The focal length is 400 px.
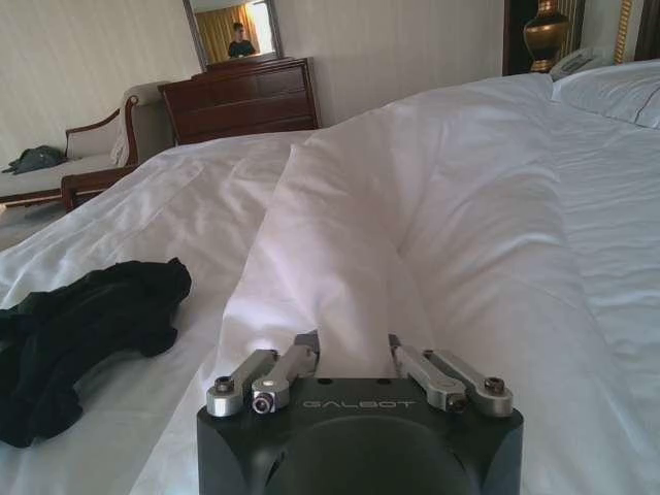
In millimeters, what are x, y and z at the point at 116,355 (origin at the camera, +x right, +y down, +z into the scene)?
(-266, 133, 511)

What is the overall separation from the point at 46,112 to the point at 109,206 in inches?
129.79

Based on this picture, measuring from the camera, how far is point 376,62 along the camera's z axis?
330.4 cm

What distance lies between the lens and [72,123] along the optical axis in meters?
3.623

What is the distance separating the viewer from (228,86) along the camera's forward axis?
2999mm

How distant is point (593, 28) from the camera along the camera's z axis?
6.645 feet

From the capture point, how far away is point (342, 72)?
131.97 inches

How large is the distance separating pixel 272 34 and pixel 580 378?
349.1cm

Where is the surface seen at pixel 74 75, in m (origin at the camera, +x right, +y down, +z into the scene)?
(-2.153, -1.506, 3.442)

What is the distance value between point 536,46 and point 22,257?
237.8 cm

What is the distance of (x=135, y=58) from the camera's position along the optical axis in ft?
11.031

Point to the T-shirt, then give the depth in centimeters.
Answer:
(84,331), 47.2 centimeters

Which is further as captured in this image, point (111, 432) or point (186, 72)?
point (186, 72)

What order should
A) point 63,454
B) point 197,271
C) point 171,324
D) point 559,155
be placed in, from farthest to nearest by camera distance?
point 559,155 → point 197,271 → point 171,324 → point 63,454

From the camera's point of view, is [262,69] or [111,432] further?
[262,69]

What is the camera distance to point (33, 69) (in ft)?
11.269

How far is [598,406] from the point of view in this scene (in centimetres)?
28.7

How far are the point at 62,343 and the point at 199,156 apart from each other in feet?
3.810
